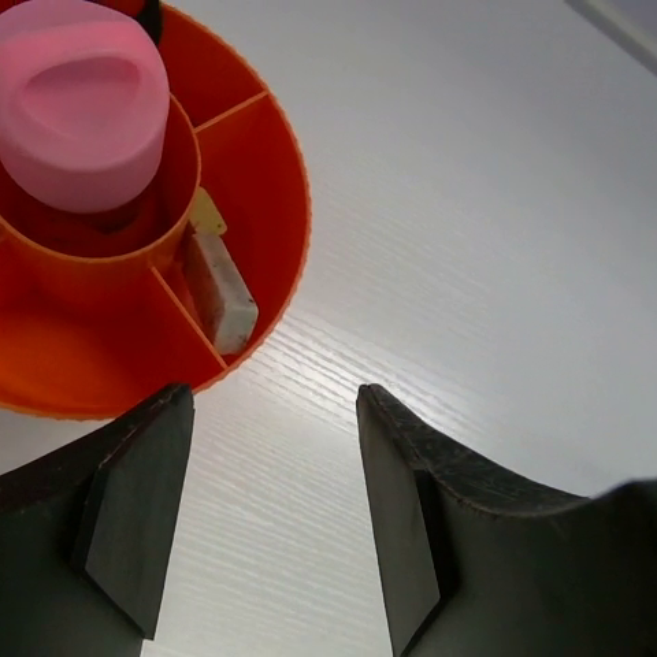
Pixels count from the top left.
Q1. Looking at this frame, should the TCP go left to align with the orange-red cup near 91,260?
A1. Yes.

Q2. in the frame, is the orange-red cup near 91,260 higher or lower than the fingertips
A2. Higher.

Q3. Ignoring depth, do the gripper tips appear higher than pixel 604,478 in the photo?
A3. Yes.

